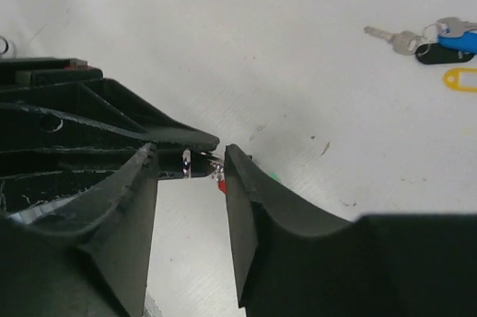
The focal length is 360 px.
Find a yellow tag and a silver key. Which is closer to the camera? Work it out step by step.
Yellow tag: pixel (465, 79), depth ≈ 32.5 cm
Silver key: pixel (387, 38), depth ≈ 36.0 cm
Compare the depths: 32.5 < 36.0
Answer: yellow tag
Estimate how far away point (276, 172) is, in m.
0.358
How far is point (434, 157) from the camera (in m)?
0.316
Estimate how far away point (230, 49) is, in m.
0.417
